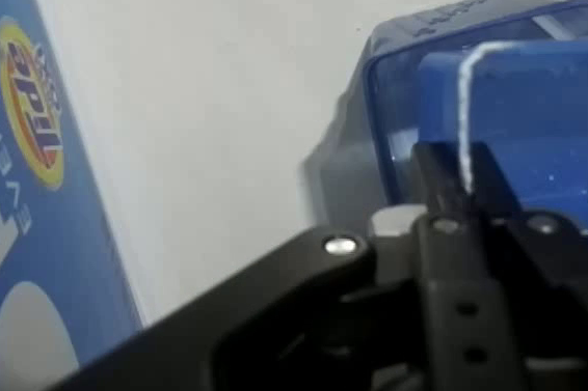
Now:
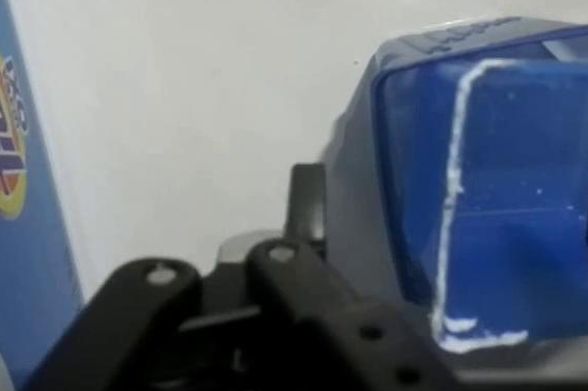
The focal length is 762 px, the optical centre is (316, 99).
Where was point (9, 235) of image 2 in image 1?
[54, 204]
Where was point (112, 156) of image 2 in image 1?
[139, 129]
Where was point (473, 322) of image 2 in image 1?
hidden
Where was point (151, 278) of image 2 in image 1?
on the gripper
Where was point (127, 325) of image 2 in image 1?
on the gripper
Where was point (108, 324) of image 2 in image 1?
on the gripper
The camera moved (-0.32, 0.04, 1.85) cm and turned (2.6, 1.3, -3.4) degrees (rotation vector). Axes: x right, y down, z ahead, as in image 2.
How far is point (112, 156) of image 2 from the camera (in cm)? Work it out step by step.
Match in image 1: (139, 129)
Lens distortion: small
With the camera's turn undone = (139, 129) rotated by (-2.6, -1.3, 3.4) degrees = (118, 153)
Disparity in x = 118 − 112 = 6 px, too small to triangulate
Depth ≈ 24.4 cm
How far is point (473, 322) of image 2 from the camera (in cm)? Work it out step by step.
Match in image 1: hidden, so can't triangulate
Depth ≈ 17.0 cm
